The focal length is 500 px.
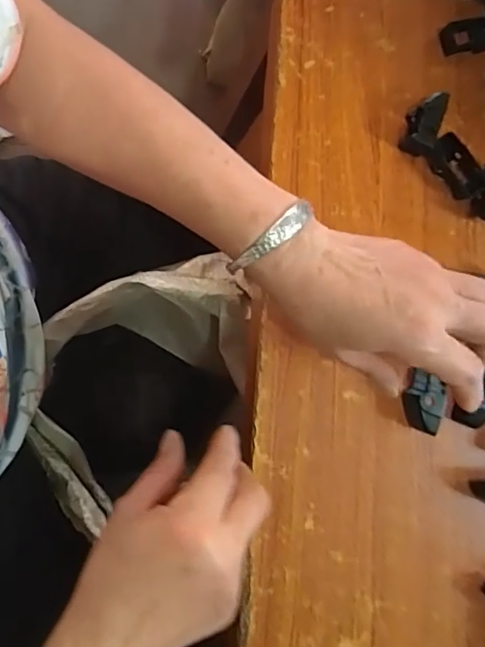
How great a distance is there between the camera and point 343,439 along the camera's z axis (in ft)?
1.291

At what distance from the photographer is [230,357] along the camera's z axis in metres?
0.498

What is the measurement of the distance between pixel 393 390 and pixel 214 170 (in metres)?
0.186

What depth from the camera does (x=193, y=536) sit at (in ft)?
0.943

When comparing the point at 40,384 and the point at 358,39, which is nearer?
the point at 358,39

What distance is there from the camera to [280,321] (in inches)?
15.05

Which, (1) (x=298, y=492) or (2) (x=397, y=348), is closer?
(2) (x=397, y=348)

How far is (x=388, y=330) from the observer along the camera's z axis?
11.90 inches

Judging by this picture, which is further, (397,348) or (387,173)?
(387,173)

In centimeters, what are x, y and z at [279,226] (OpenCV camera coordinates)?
(1.9, -5.8, 29.2)

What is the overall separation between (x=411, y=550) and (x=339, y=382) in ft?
0.397

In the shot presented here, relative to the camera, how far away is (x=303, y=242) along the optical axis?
29.9cm

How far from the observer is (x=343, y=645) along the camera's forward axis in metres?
0.387

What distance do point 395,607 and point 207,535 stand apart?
0.176 meters

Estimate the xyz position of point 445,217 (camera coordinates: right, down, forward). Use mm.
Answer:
(154, -88, 415)

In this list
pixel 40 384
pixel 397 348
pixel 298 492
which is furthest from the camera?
pixel 40 384

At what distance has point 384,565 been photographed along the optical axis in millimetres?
397

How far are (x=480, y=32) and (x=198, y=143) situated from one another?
0.917ft

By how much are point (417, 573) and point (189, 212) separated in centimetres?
29.4

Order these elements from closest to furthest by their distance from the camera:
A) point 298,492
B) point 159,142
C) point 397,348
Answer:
point 159,142, point 397,348, point 298,492

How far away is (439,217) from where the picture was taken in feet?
1.359

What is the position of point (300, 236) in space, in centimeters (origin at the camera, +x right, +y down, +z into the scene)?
(3.2, -5.4, 29.8)

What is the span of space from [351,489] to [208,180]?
9.50 inches
